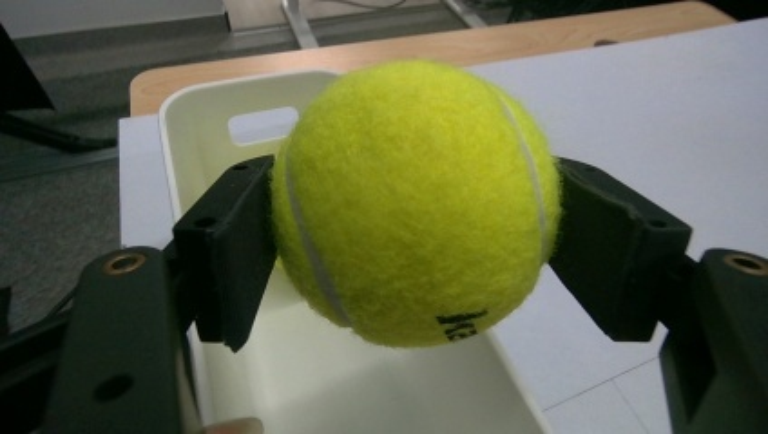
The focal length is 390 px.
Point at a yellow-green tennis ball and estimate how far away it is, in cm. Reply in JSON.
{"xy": [417, 181], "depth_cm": 7.6}
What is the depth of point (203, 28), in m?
1.60
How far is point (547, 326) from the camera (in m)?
0.24
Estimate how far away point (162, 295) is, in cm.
6.5
